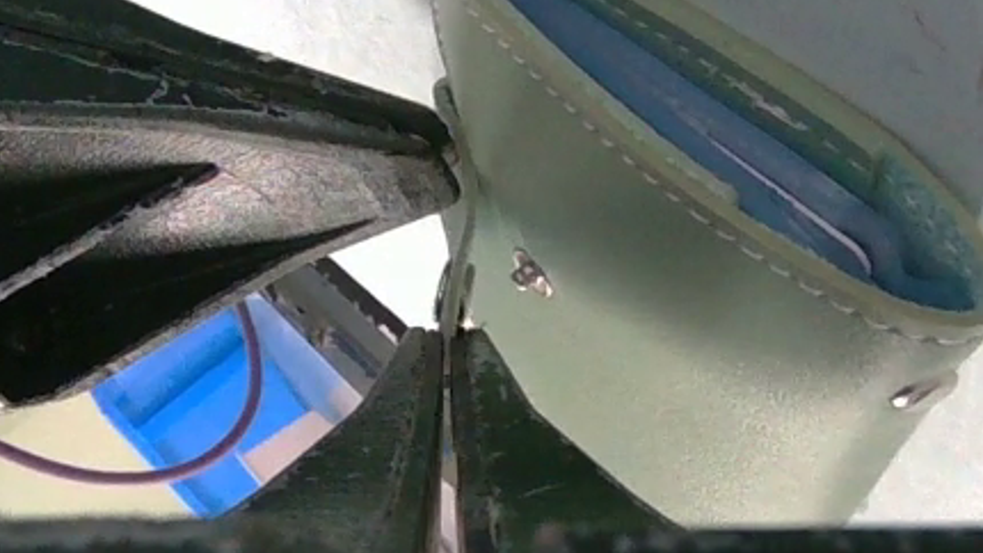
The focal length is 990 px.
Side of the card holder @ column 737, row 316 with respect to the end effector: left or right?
right
